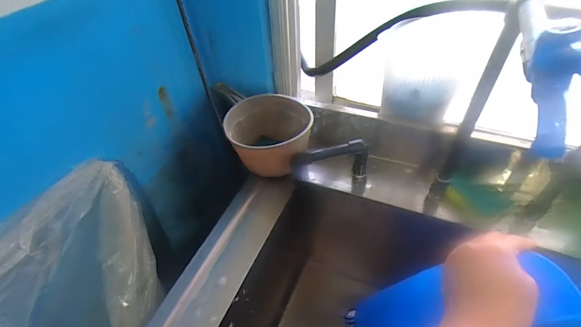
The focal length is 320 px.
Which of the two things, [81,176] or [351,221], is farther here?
[351,221]

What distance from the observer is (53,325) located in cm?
52.6

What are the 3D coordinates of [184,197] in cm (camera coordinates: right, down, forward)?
(-25.3, 8.1, 75.9)

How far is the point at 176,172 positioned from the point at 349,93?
1.467 ft

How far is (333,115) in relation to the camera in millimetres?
656

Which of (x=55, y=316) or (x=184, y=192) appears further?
(x=184, y=192)

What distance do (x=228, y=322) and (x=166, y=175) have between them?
13.28 inches

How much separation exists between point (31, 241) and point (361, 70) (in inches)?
26.59

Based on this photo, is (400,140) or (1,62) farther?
(400,140)

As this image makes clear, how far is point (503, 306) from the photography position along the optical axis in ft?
0.878

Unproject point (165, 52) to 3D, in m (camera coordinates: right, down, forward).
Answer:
(-0.232, -0.205, 0.587)

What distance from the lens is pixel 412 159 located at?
25.71 inches

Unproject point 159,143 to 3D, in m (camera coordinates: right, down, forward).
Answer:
(-0.262, -0.040, 0.636)

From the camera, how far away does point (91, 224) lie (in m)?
0.521

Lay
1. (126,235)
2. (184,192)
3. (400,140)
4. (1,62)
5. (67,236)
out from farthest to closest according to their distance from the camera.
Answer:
(184,192), (400,140), (126,235), (67,236), (1,62)

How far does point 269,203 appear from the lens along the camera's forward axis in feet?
2.007

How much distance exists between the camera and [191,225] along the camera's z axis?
803 millimetres

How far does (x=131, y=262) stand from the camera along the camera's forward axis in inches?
21.77

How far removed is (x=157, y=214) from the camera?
0.687m

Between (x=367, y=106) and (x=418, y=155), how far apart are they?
0.199 meters

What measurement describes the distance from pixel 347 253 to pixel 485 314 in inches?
22.36

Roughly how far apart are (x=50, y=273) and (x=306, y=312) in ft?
1.802

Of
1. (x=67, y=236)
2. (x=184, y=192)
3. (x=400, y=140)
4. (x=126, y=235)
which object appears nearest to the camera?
(x=67, y=236)
